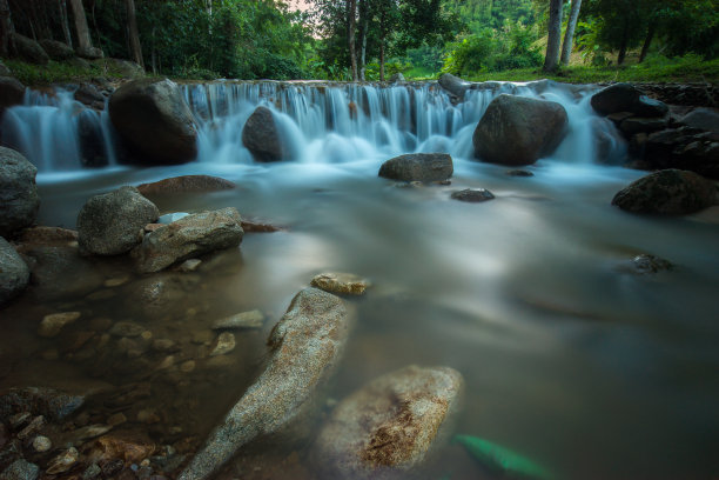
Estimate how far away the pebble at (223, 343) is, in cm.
198.5
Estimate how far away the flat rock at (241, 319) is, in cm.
218.9
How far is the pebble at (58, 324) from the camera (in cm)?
211.4
